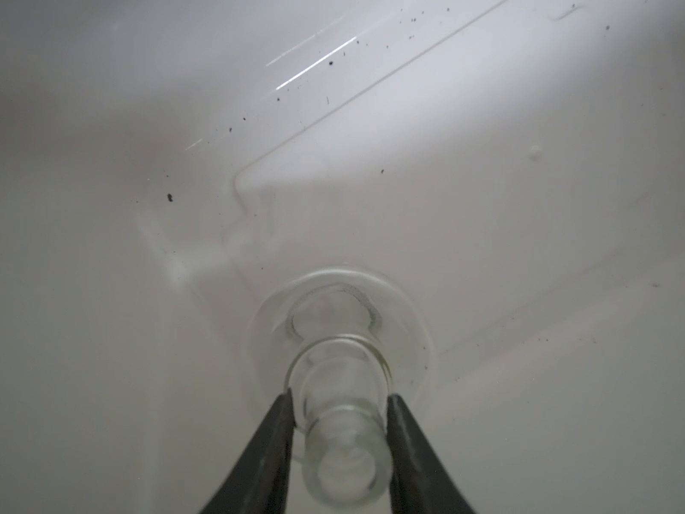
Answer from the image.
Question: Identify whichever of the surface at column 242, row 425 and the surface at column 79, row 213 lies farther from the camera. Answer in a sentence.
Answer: From the camera's viewpoint, the farther of the surface at column 242, row 425 and the surface at column 79, row 213 is the surface at column 242, row 425.

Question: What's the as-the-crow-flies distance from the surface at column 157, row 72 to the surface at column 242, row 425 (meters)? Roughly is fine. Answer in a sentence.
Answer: Going straight from the surface at column 157, row 72 to the surface at column 242, row 425 covers 0.18m.

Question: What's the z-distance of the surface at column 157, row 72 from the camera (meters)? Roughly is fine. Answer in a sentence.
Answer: Relative to the camera, the surface at column 157, row 72 sits at a depth of 0.14m.

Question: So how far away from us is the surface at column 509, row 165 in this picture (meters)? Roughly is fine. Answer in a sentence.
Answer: Along the camera's viewing axis, the surface at column 509, row 165 is 0.15m out.

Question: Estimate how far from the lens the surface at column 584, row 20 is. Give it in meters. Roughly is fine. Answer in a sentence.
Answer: Relative to the camera, the surface at column 584, row 20 sits at a depth of 0.14m.

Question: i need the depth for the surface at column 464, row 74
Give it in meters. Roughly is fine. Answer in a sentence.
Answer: The camera sees the surface at column 464, row 74 at a depth of 0.14m.

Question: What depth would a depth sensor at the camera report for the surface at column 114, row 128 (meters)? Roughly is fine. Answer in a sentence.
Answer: The surface at column 114, row 128 appears at a camera distance of 0.14m.

